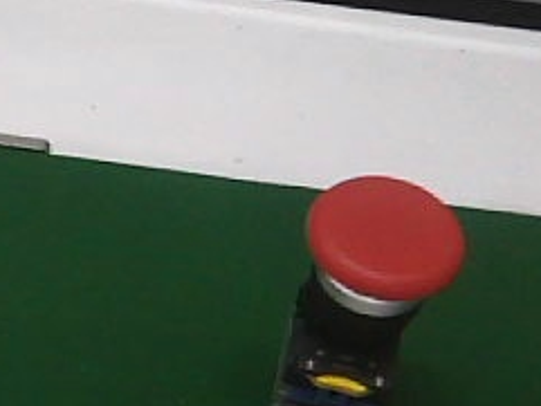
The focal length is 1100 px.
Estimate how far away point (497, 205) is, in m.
0.477
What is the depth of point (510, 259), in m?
0.365
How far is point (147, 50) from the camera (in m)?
0.519
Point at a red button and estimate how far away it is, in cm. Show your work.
Pixel: (382, 234)
Edges: (308, 238), (463, 238)
Size in the image = 463 - 308 = 155 px
Actual size ≈ 3.7 cm
Distance from the camera = focal length × actual size / size in the image = 1100 × 3.7 / 155 = 26.3 cm
